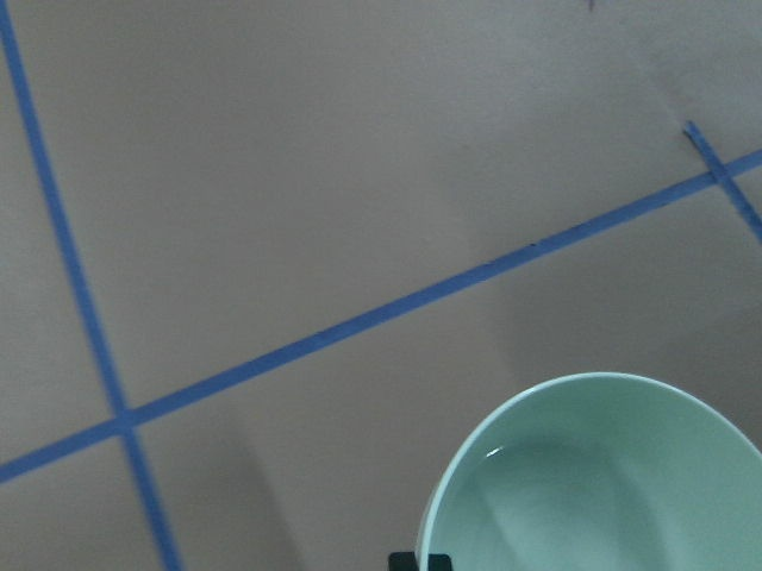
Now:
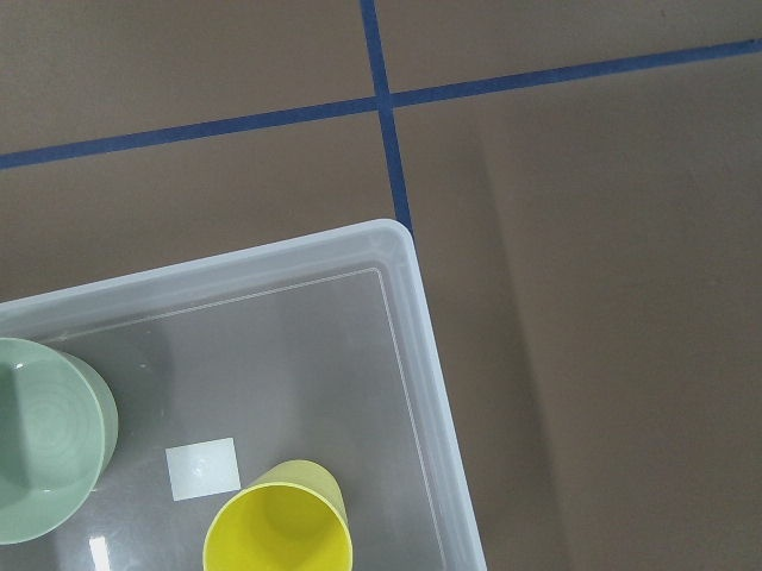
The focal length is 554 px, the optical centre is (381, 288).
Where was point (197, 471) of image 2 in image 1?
out of view
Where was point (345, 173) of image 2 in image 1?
[86, 524]
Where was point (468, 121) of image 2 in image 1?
[228, 421]
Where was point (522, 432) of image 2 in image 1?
out of view
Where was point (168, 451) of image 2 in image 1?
out of view
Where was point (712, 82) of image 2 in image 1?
[502, 301]
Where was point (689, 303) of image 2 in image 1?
out of view
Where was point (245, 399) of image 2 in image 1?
out of view
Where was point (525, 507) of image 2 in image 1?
out of view
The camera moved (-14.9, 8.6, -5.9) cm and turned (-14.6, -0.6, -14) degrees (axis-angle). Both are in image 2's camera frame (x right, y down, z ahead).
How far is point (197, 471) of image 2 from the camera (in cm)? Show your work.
Match in image 1: out of view, so can't triangulate
Depth by eye ~ 36.4 cm
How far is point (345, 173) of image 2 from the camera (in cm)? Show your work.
Match in image 1: (86, 524)
Lens distortion: small
Corrected for the turn = (86, 524) rotated by (14.6, 0.6, 14) degrees = (80, 300)
Parallax in x = 80 - 345 = -265 px
Pixels from centre = 80 - 381 = -301 px
Depth = (focal length * move right - pixels from centre * move ahead) / parallax = (554 * (-14.9) - (-301) * (-5.9)) / (-265) = (-8254.6 - 1775.9) / (-265) = -10030.5 / (-265) = 37.9 cm
